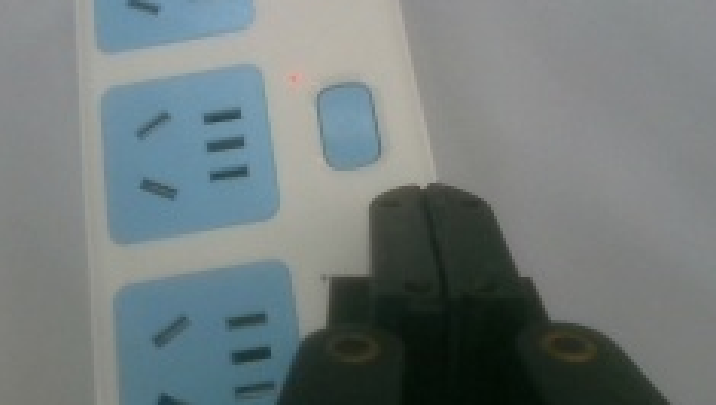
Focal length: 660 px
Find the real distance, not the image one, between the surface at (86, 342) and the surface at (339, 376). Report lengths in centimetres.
They're about 10.7 centimetres apart.
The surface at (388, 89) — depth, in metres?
Estimated at 0.137 metres.
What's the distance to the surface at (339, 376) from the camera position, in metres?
Depth: 0.067 metres.
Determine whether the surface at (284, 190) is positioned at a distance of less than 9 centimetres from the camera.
no
